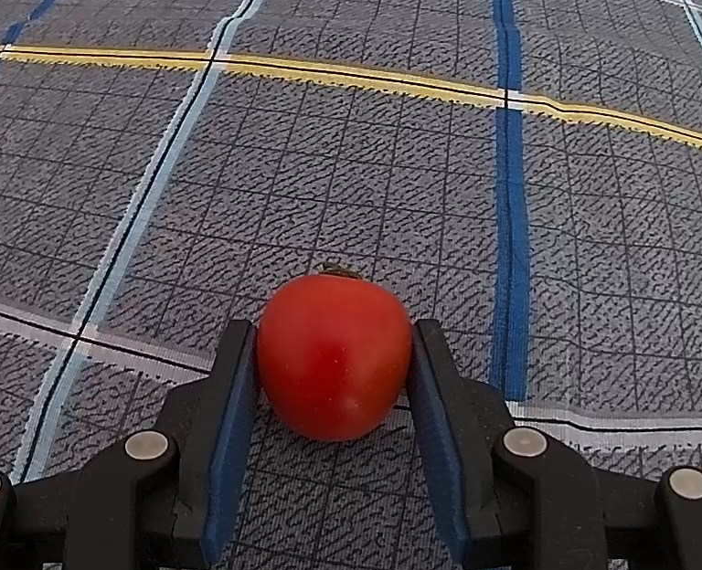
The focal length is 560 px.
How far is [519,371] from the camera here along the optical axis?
130 millimetres

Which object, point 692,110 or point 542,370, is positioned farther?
point 692,110

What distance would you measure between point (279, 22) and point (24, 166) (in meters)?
0.112

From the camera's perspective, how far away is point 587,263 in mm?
147

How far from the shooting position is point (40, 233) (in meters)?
0.149

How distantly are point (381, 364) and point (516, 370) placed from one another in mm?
41

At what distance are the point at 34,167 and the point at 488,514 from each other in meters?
0.166

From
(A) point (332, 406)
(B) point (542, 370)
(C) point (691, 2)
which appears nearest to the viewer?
(A) point (332, 406)

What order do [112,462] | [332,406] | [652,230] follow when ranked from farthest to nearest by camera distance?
[652,230] → [332,406] → [112,462]

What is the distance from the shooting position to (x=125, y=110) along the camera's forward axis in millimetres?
175

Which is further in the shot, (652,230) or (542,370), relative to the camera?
(652,230)

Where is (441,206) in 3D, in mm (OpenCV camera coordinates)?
(25, -22, 156)

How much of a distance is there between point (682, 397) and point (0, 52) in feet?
0.917

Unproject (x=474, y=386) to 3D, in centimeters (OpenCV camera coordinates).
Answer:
(2.3, 1.9, 10.2)

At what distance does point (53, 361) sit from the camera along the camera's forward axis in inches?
5.07

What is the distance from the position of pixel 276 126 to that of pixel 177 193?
0.039 m

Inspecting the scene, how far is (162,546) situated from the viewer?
0.230 feet

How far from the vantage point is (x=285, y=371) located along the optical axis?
108mm

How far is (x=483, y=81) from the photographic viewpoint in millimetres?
184

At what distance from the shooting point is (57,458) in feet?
0.382

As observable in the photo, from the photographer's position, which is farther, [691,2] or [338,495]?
[691,2]

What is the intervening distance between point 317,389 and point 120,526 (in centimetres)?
4.8

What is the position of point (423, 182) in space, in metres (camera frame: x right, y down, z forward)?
(0.021, -0.029, 0.160)
